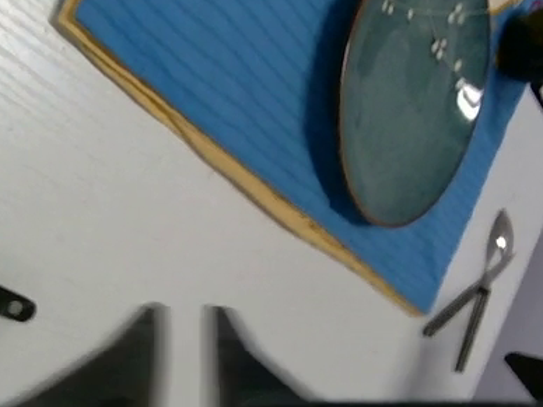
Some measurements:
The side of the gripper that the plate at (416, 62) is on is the right.
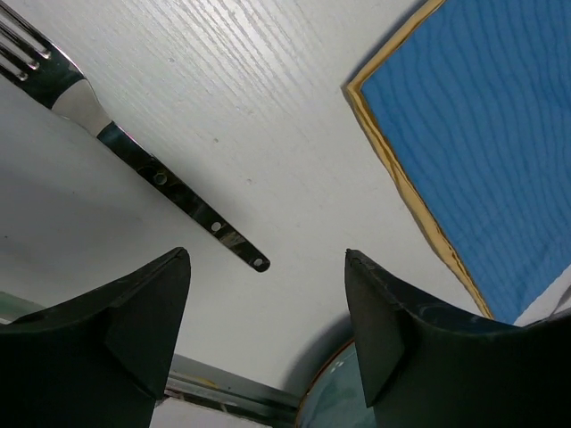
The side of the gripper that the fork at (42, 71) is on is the left.
